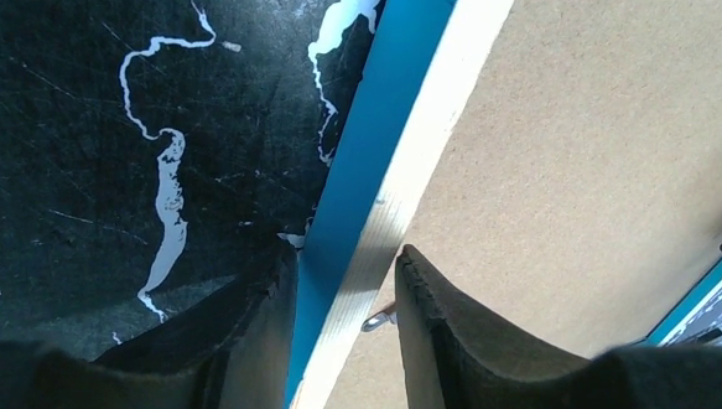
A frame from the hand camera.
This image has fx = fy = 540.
Q: What's the z-distance of point (552, 151) from the camera?
A: 16.7 centimeters
Q: What distance separates point (290, 36) from point (113, 86)?
A: 3.5 centimeters
Q: distance camera point (440, 362)
A: 7.5 centimeters
Q: Which is farther from the spot the photo was taken from, point (327, 389) or point (208, 36)?
A: point (327, 389)
Q: From this vantage point, how far off is point (51, 145)?
A: 9.6 centimeters
